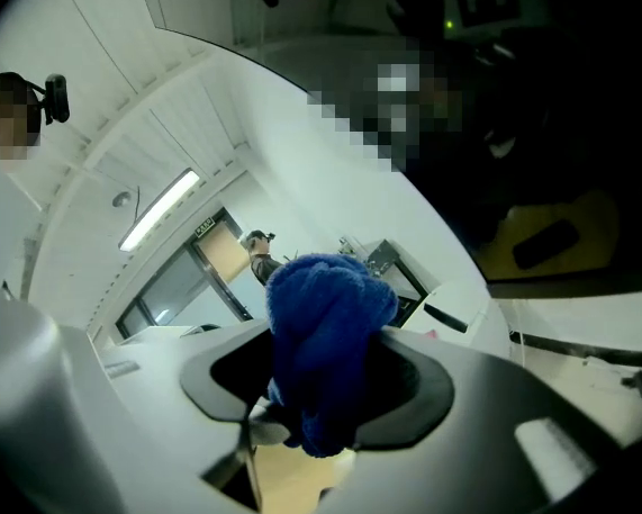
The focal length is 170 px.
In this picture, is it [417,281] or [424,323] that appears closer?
[424,323]

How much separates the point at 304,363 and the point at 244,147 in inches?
107.29

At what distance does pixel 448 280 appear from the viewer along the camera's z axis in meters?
0.83

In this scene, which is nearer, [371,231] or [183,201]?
[371,231]

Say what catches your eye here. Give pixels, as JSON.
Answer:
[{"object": "cloth", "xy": [326, 315]}]

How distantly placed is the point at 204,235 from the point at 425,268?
9.488 feet

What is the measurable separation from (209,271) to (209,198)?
3.698 feet

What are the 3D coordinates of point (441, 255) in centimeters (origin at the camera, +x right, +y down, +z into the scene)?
(60.3, 0.4, 75.8)

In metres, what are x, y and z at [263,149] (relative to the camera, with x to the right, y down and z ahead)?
(-0.658, -1.223, 1.662)

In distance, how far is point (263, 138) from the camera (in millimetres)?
1458

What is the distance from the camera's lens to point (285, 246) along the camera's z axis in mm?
2317

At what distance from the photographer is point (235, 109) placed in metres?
1.39

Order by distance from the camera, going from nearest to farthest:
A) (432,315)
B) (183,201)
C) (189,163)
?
(432,315), (189,163), (183,201)

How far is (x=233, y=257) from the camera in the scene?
245.4 cm

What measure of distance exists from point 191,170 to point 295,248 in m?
1.55

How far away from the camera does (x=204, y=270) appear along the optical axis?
2.40 metres

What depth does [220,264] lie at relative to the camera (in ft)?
7.97

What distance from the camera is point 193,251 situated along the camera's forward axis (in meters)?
2.36
